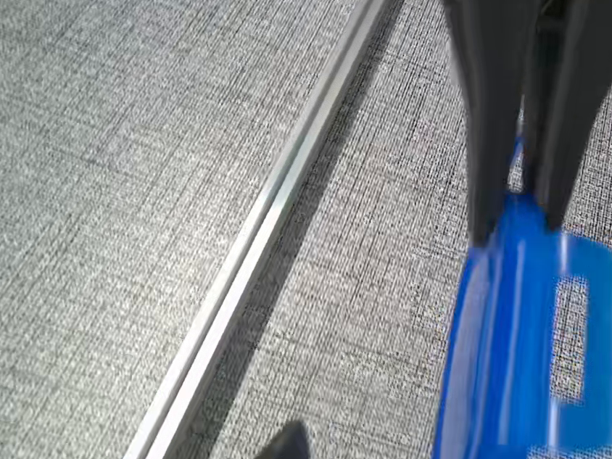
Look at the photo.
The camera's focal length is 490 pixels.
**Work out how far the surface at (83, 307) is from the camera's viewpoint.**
From the lens, the surface at (83, 307) is about 58.8 centimeters away.

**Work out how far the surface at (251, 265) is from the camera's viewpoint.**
The surface at (251, 265) has a depth from the camera of 55.3 centimeters.

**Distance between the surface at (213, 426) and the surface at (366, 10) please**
The distance from the surface at (213, 426) to the surface at (366, 10) is 48.7 centimeters.

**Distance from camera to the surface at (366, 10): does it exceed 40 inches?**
No

